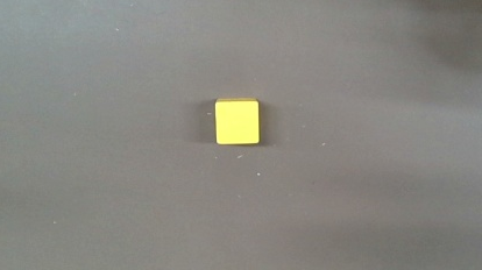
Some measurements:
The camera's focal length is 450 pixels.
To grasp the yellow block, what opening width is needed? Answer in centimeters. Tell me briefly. Probably around 5.1 cm.
